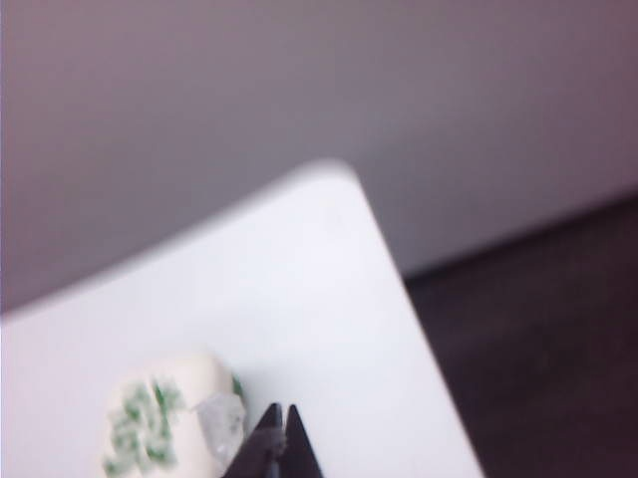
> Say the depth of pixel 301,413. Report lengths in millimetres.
That's 321 mm.
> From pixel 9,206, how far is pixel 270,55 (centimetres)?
Estimated: 54 cm.
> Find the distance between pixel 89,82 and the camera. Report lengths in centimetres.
Somewhere near 69 cm.
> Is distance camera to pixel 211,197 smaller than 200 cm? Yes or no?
Yes.
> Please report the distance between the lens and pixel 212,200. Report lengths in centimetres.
It's 88 cm away.
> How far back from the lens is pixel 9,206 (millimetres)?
Roughly 815 mm from the viewpoint.
